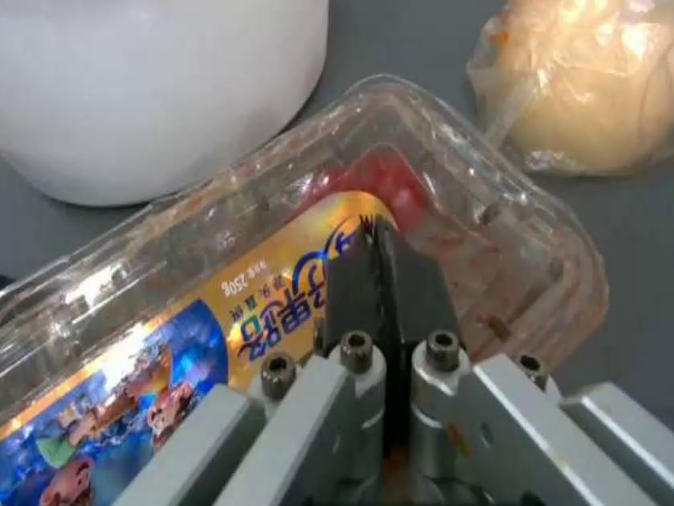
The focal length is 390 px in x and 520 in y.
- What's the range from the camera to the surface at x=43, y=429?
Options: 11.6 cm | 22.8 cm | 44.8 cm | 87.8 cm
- 11.6 cm
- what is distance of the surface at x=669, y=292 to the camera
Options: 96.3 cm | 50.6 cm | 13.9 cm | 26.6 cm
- 13.9 cm
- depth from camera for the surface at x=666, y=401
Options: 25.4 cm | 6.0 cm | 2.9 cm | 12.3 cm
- 12.3 cm
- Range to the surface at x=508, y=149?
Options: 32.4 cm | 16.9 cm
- 16.9 cm
